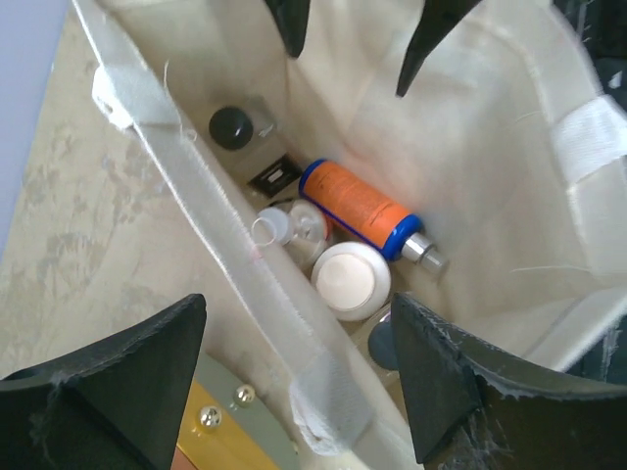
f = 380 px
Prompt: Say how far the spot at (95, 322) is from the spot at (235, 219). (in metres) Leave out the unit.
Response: 0.435

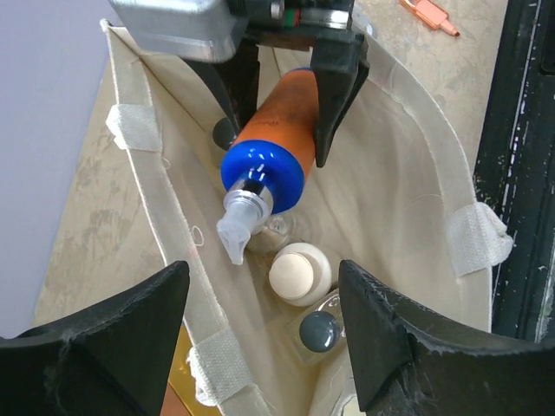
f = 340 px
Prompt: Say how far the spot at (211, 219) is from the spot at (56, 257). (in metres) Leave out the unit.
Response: 0.538

